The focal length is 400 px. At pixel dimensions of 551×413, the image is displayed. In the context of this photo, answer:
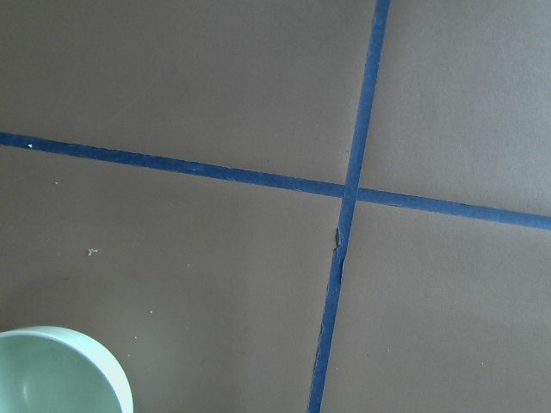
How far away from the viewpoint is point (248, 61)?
0.302m

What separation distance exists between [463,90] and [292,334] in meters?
0.228

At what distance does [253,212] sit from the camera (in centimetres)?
30.8

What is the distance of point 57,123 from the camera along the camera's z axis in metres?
0.307

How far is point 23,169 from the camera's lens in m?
0.309

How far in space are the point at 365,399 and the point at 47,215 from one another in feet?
0.945

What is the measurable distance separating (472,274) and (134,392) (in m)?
0.282

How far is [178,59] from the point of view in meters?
0.303

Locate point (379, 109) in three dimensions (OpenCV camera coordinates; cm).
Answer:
(7.8, -7.3, 30.3)

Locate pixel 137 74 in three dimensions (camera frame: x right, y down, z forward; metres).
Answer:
(-0.106, -0.100, 0.304)

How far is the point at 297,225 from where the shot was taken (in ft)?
1.009

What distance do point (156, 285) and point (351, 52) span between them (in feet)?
0.766

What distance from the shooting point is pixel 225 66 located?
0.303 metres

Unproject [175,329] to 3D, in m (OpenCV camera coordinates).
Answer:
(-0.080, 0.098, 0.313)

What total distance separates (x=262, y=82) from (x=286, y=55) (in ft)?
0.089

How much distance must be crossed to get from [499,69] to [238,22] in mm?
200

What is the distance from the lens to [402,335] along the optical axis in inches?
12.24

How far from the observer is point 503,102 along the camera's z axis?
301 mm
